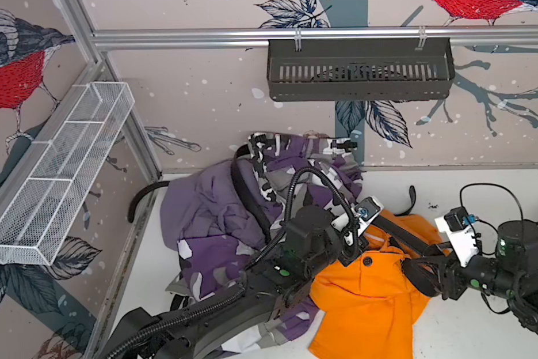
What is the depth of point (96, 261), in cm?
99.9
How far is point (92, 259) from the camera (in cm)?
98.1
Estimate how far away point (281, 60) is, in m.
0.958
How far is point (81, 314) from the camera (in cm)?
93.7
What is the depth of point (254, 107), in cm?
112.5
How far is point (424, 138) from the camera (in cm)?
121.2
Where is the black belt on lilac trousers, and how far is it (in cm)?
(133, 204), 116.3 cm
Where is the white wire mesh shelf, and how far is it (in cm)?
(86, 125), 89.1 cm
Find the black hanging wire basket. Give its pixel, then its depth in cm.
(299, 70), 95.8 cm
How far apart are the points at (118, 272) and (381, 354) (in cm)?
69.5
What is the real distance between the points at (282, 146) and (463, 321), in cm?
63.7
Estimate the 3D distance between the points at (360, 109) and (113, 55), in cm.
62.3
